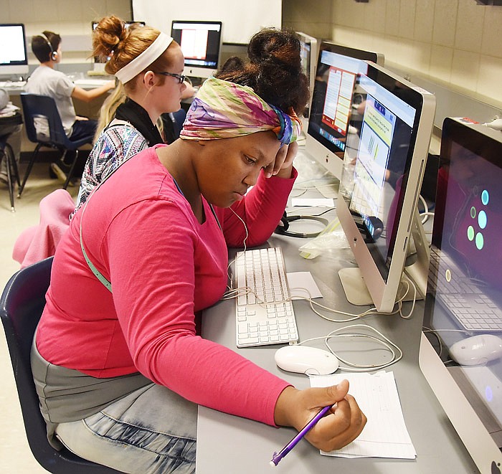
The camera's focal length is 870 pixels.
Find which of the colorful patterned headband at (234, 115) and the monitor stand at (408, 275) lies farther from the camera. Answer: The monitor stand.
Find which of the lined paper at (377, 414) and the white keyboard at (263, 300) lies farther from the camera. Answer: The white keyboard.
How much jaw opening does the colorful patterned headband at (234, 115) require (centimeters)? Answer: 9.1 centimeters.
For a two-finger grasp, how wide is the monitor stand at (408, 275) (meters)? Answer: 0.182 meters.
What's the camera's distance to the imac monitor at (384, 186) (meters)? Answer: 1.503 meters.
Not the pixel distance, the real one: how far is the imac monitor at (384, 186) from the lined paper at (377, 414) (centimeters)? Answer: 40.2 centimeters.
